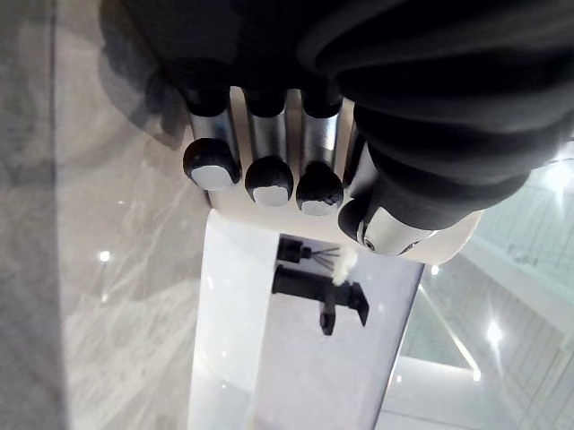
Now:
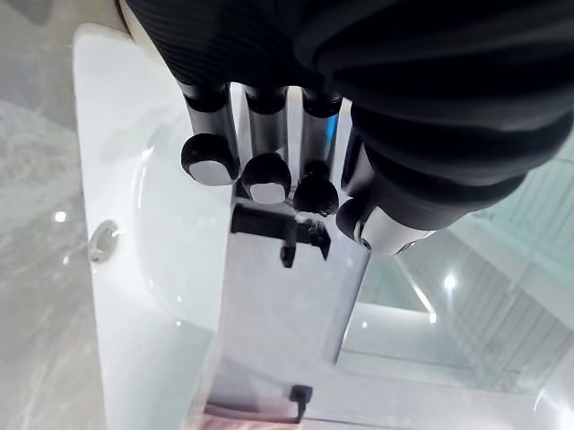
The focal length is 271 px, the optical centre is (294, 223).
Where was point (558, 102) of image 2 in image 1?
on the gripper
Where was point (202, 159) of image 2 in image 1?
on the gripper
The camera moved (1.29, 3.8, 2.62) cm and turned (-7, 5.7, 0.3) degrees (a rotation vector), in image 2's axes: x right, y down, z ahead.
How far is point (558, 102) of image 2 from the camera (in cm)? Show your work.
Match in image 1: it moves with the camera, so can't triangulate
Depth by eye ≈ 4.6 cm
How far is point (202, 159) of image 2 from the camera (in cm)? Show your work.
Match in image 1: it moves with the camera, so can't triangulate
Depth by eye ≈ 11.0 cm
